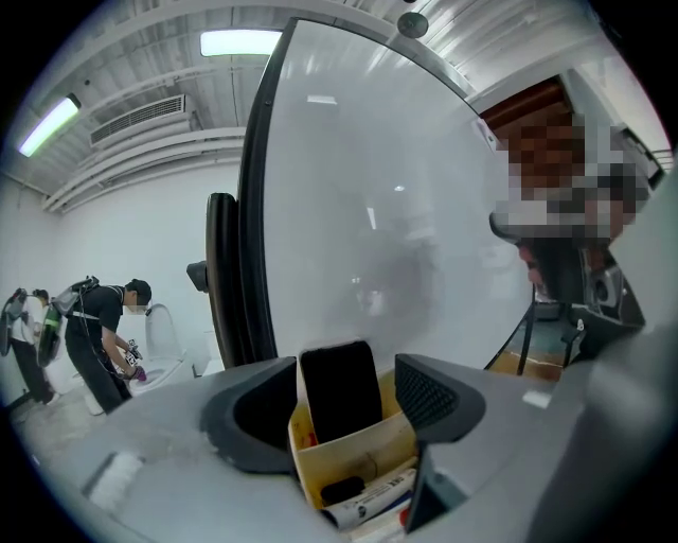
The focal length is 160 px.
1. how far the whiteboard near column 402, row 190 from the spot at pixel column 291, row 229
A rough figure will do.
Around 13 centimetres.
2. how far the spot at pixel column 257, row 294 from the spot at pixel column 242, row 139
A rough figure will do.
Around 200 centimetres.
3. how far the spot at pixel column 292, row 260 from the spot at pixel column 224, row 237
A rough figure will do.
Around 5 centimetres.
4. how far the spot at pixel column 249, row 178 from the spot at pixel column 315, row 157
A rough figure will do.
Around 6 centimetres.
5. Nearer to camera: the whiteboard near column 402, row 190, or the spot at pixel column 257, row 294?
The spot at pixel column 257, row 294.
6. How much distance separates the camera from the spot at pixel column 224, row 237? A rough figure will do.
Estimated at 9 centimetres.
